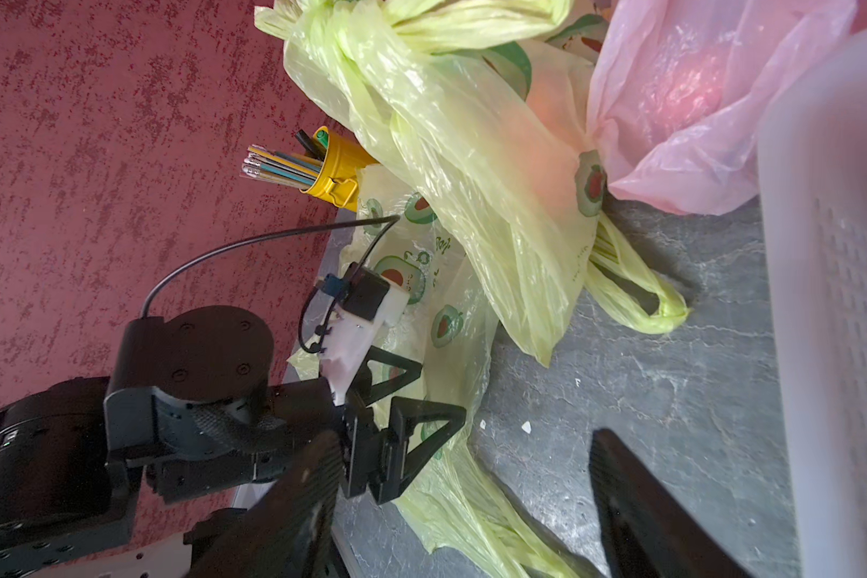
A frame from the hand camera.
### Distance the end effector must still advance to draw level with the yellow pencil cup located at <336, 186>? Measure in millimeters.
409 mm

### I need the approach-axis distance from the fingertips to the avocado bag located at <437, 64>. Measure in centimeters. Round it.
12 cm

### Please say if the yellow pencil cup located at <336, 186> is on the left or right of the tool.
left

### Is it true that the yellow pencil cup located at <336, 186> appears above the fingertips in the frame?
yes

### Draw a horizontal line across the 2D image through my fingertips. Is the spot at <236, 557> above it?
no

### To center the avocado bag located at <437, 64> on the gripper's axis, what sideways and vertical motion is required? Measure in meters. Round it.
left 0.01 m and up 0.08 m

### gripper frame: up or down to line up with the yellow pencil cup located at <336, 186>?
down

